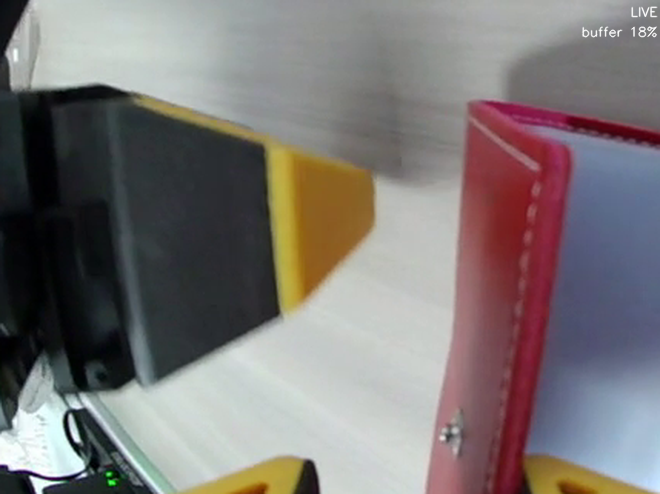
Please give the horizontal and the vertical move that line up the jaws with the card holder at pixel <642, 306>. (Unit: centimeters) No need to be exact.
4cm to the right and 1cm up, then it's aligned.

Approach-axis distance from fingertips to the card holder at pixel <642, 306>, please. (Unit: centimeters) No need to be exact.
About 3cm along the axis.

